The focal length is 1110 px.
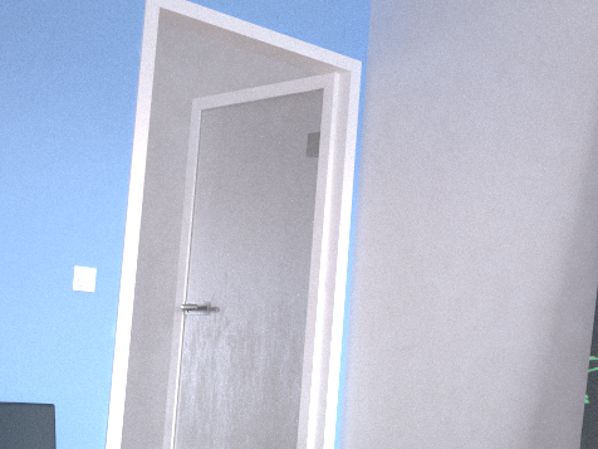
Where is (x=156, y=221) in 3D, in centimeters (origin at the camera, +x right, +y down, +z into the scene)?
(-72, -1, 573)

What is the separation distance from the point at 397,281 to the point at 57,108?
4.74ft

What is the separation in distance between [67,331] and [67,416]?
28cm

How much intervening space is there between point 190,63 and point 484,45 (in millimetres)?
1967

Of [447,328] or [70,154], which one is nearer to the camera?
[70,154]

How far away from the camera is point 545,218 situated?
3.83m

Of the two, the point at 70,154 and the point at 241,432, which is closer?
the point at 70,154

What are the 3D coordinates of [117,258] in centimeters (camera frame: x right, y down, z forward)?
(-62, 12, 385)

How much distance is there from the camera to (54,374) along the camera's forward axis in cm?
368

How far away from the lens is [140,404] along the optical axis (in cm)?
560

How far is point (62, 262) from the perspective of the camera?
12.2 feet

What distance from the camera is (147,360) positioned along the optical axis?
5608mm

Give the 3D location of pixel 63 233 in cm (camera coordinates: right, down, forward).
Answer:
(-77, 3, 373)

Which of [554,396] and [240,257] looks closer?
[554,396]

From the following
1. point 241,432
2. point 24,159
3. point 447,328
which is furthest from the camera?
point 241,432

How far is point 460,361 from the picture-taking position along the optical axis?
4.03 meters

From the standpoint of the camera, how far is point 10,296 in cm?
360

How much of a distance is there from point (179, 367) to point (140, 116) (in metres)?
1.54

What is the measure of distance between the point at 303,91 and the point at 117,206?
47.4 inches

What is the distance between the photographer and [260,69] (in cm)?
523

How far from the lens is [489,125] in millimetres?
4096

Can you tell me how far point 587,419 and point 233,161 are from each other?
2220 millimetres

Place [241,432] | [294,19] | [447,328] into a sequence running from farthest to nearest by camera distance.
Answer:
[241,432]
[294,19]
[447,328]
